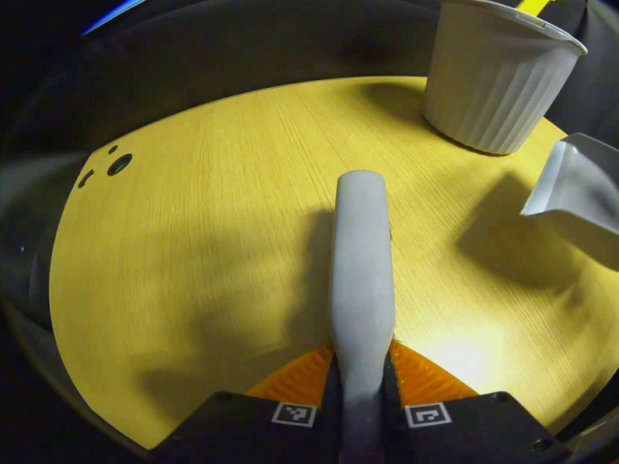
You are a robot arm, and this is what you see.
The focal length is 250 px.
the bin @ 496,74 z-depth: 16.3 cm
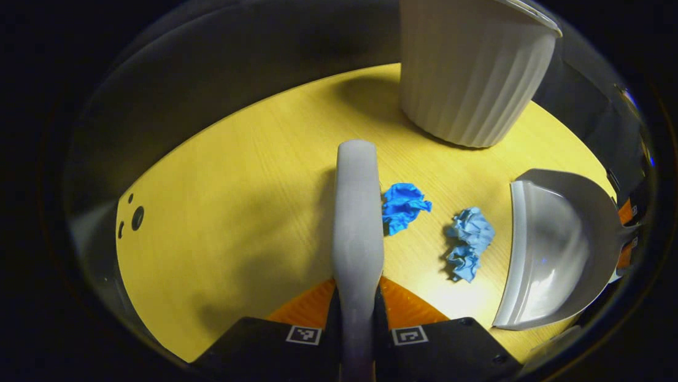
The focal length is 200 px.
the grey broom @ 357,210 z-depth: 13.2 cm
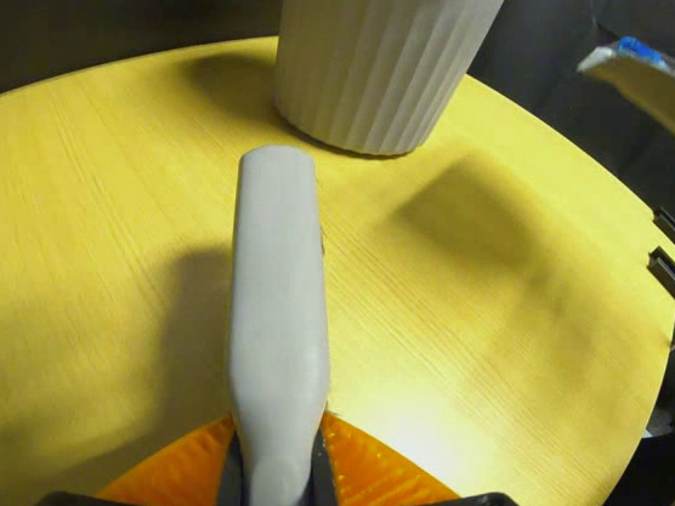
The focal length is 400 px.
the spot at 301,136 z-depth: 36.7 cm
